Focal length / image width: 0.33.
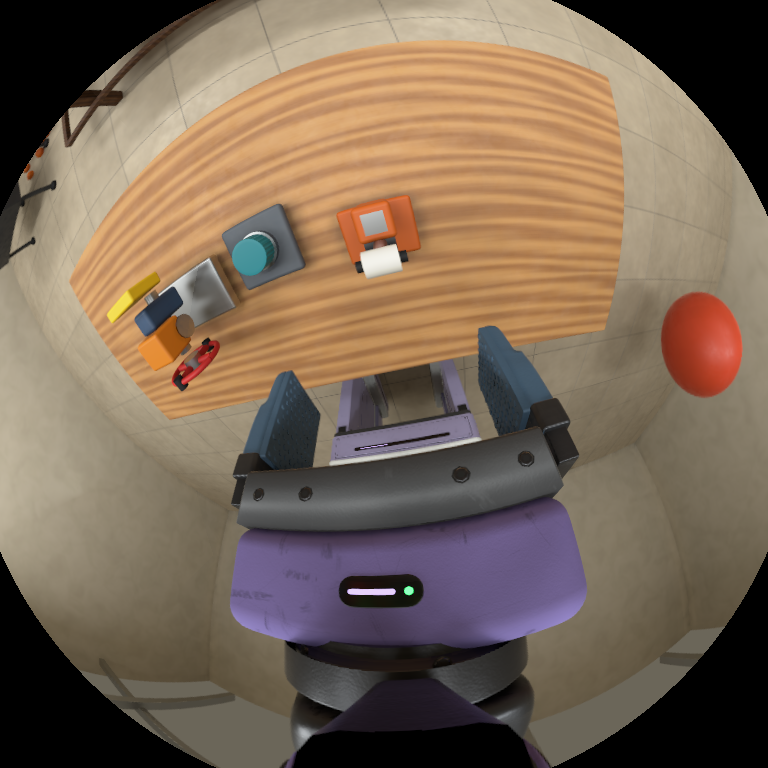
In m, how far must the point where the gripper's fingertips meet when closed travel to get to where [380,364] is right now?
0.642

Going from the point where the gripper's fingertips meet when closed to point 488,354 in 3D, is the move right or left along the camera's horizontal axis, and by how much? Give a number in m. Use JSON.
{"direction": "right", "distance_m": 0.043}

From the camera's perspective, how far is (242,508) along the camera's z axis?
0.065 m

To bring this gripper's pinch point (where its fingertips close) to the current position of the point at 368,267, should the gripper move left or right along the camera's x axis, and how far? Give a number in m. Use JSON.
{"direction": "left", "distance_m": 0.021}

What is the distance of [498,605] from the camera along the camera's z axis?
0.109ft

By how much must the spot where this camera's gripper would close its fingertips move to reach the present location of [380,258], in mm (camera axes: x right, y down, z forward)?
(-7, -141, 136)

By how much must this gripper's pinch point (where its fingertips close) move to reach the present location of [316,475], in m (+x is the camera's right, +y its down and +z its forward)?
(-0.023, 0.031, -0.062)

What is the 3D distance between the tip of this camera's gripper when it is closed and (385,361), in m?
0.635

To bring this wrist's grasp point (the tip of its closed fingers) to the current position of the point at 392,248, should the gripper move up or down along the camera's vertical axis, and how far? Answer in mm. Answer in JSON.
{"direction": "up", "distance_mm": 153}

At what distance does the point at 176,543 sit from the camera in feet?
9.577

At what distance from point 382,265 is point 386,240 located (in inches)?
4.48

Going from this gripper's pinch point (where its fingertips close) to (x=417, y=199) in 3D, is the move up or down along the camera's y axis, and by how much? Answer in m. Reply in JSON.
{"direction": "up", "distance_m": 0.399}

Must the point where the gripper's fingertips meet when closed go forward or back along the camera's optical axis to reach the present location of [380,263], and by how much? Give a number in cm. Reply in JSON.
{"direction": "forward", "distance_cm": 13.8}

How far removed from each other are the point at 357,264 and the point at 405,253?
59mm

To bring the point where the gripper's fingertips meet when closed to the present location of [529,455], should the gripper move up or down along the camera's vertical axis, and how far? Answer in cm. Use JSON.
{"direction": "down", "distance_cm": 2.3}

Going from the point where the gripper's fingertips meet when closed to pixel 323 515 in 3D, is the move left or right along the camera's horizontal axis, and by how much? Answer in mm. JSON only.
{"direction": "left", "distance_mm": 19}

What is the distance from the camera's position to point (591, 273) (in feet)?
1.741

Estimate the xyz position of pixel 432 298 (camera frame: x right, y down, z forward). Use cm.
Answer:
(12.6, -22.2, 62.1)

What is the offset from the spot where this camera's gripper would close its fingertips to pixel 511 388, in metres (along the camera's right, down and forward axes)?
(0.043, 0.006, -0.049)

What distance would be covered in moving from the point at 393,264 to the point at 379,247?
0.052 m
